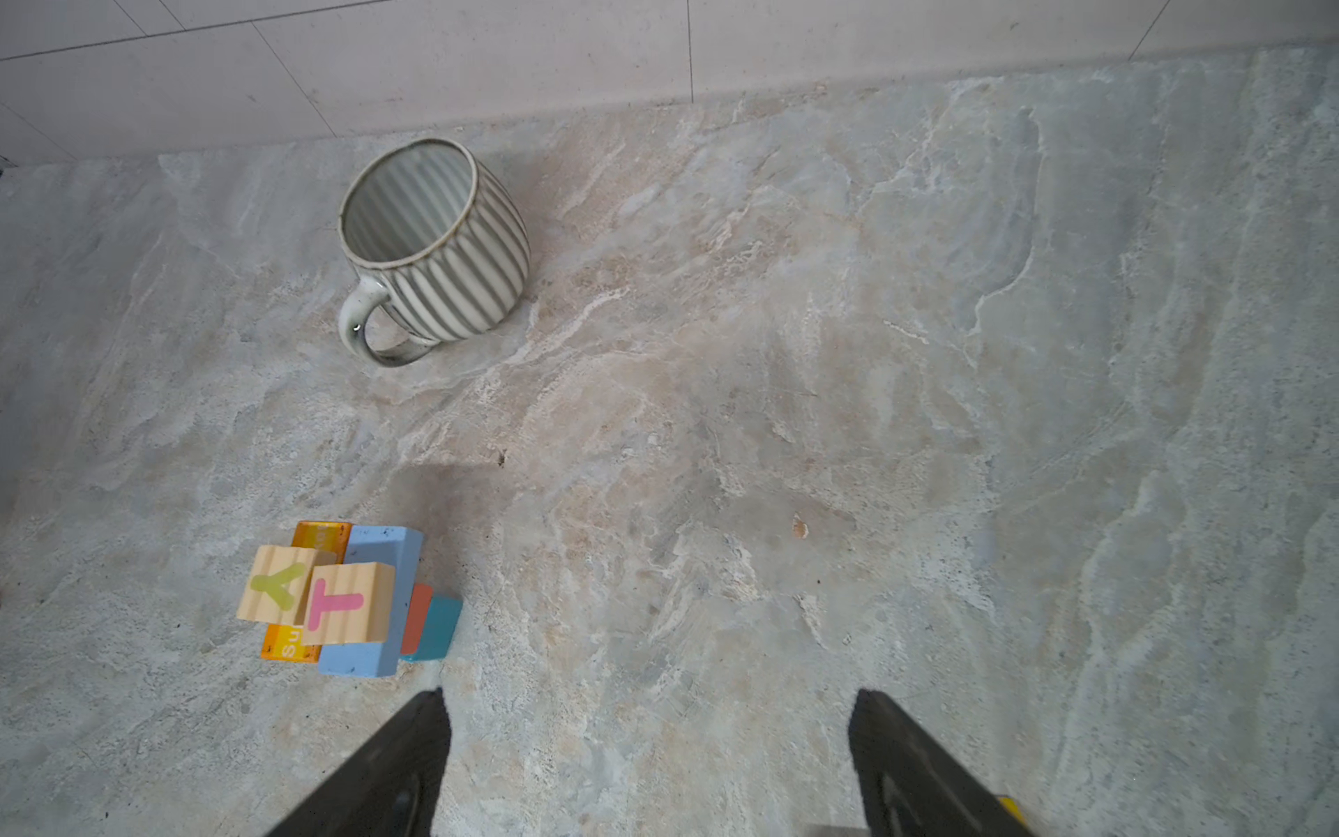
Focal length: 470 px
How much is the width of the grey ribbed mug? Just about 9.3 cm.
Tell me the distance between the camera and the grey ribbed mug. 25.9 cm or so.
What's the distance to the yellow block at [323, 536] from the camera position? I'd say 22.2 cm.
